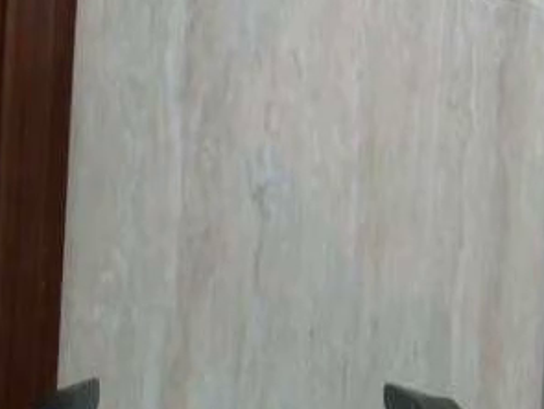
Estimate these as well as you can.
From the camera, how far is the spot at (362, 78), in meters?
The depth is 0.474 m.
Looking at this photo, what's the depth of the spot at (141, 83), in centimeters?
38.1 cm from the camera.
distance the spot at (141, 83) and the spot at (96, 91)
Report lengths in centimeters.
Close to 3.0 cm.
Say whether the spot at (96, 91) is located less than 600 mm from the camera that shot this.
Yes
